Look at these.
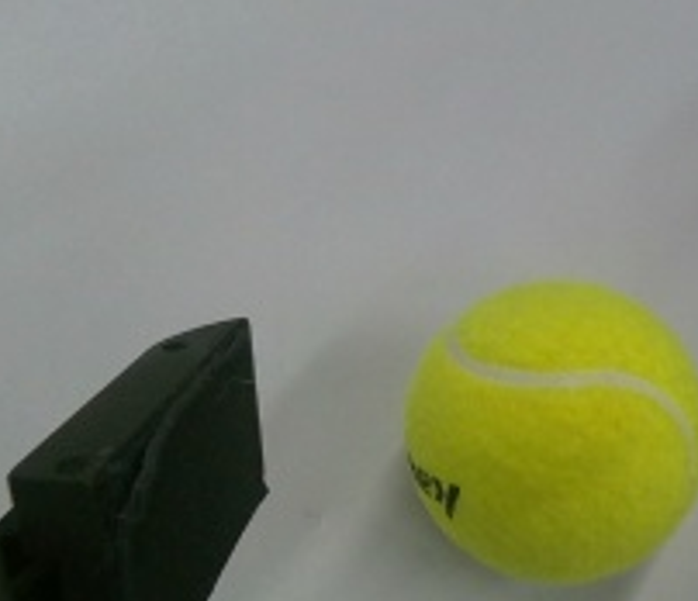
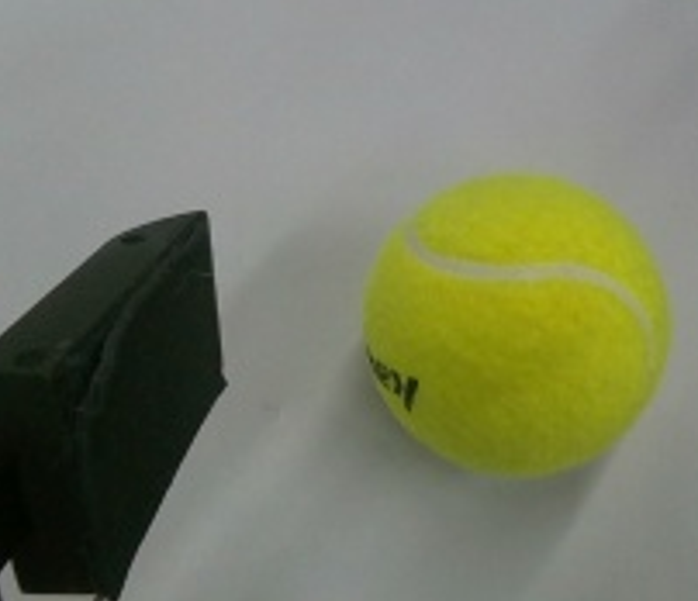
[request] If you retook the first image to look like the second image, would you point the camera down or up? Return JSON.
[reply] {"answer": "down"}
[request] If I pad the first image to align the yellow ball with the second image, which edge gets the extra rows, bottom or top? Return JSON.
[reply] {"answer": "bottom"}
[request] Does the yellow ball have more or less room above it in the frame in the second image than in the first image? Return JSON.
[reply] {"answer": "less"}
